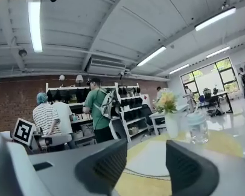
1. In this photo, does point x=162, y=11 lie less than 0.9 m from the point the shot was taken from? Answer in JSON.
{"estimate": false}
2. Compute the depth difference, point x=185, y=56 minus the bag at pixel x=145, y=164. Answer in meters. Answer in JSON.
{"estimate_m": 3.13}
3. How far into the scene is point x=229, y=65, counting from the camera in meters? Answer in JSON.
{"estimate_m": 2.46}
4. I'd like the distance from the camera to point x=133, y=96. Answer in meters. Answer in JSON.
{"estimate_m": 3.50}
